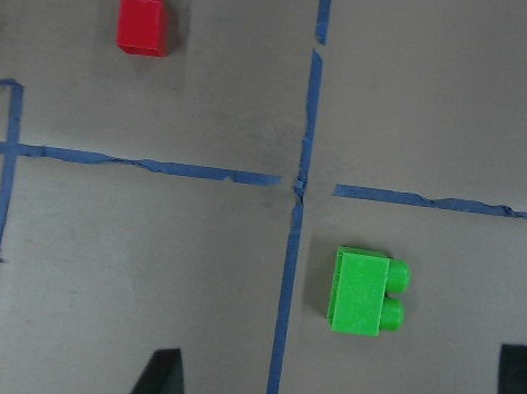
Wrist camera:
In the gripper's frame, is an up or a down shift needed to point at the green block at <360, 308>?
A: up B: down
B
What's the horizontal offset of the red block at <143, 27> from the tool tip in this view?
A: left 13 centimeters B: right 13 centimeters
A
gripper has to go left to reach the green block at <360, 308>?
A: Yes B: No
B
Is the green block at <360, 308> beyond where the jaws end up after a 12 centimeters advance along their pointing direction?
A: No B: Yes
B
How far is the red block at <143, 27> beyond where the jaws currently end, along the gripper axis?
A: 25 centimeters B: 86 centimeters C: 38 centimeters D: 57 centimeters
A
